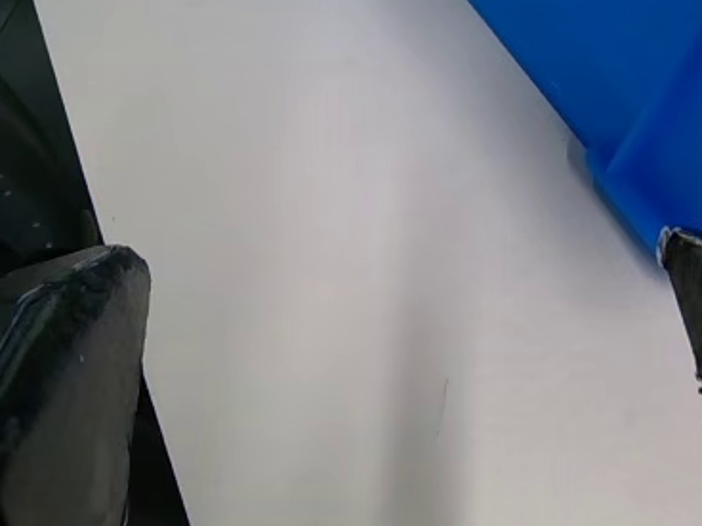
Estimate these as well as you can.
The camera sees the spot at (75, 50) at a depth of 25 cm.
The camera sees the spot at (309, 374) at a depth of 20 cm.
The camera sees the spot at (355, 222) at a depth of 22 cm.
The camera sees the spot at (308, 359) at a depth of 20 cm.
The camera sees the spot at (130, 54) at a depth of 25 cm.
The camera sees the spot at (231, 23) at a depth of 25 cm.
